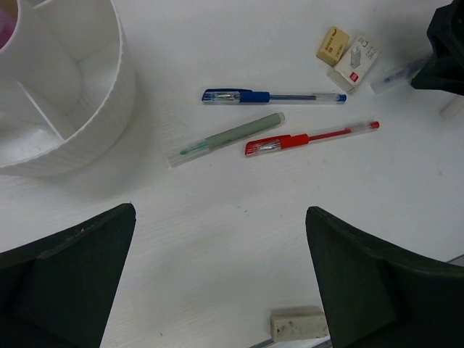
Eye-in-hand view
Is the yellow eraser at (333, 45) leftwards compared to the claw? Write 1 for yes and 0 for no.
0

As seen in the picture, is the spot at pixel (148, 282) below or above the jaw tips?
below

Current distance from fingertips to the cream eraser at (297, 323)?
17.4 centimetres

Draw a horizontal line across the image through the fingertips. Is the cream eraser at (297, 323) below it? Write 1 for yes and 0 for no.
1

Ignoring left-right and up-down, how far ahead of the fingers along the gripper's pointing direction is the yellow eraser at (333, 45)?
20.3 centimetres

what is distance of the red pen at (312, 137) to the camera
28.1 centimetres

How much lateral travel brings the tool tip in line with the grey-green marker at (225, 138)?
0.2 centimetres to the right

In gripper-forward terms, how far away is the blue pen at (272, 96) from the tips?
15.5 centimetres

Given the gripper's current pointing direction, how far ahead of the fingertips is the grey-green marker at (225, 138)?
11.4 centimetres

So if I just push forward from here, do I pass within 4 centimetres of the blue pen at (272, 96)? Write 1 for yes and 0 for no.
0

